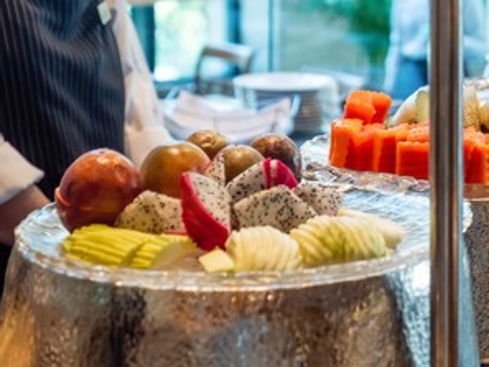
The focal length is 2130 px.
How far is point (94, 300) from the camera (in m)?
1.599
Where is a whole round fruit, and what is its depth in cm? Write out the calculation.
Pixel: (96, 188)
Endpoints: (60, 216), (130, 162)
Size in the image = sqrt((130 - 60)**2 + (216 - 162)**2) = 88 px
Actual size ~ 7.3 cm
Distance from the camera = focal length * actual size / size in the image = 2130 * 7.3 / 88 = 176.7 cm
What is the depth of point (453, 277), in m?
1.519
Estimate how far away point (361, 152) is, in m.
2.232
